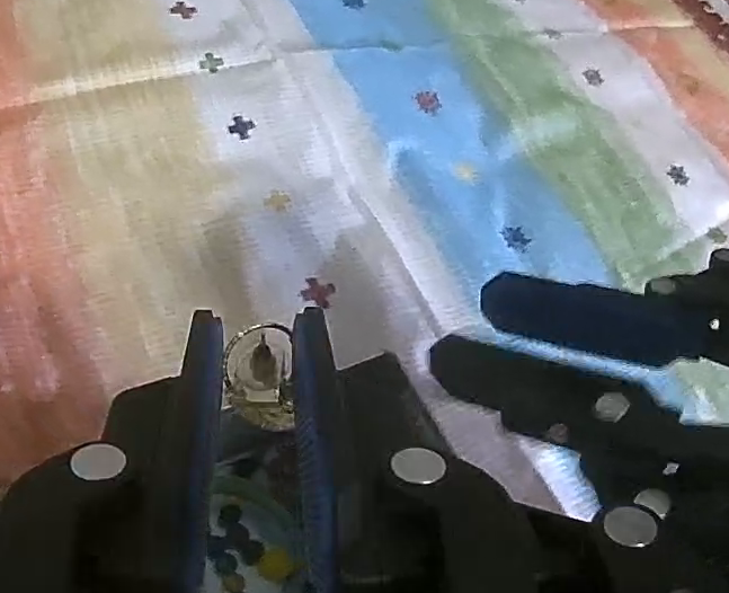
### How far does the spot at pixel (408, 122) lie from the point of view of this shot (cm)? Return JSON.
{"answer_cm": 45.7}

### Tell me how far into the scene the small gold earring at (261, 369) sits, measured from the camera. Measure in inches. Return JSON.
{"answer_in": 4.7}

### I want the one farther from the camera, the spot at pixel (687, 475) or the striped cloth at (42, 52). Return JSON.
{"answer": "striped cloth at (42, 52)"}

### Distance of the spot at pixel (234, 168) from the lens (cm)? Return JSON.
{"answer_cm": 39.2}

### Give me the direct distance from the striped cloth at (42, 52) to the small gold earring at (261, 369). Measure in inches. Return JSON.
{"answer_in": 14.4}

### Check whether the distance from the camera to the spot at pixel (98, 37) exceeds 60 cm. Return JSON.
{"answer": false}

